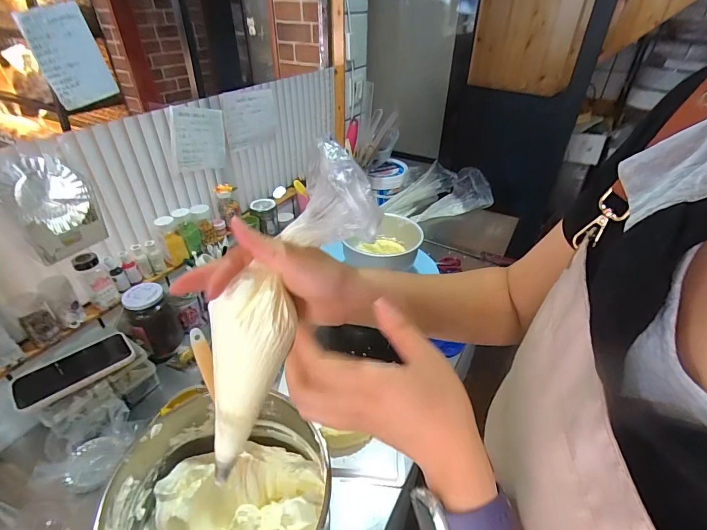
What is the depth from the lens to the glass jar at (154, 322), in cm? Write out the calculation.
Edge pixels: (123, 292), (179, 345)
Physical span parallel to the image plane ≈ 15.6 cm
Span in pixels = √((179 - 123)² + (345 - 292)²) = 77 px
Focal length ≈ 370 px
Distance from the camera = focal length × physical span / span in pixels = 370 × 15.6 / 77 = 75.0 cm
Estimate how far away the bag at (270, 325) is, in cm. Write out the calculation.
Edge pixels: (372, 190), (213, 449)
Physical span parallel to the image plane ≈ 25.2 cm
Span in pixels = √((372 - 213)² + (449 - 190)²) = 304 px
Distance from the camera = focal length × physical span / span in pixels = 370 × 25.2 / 304 = 30.7 cm
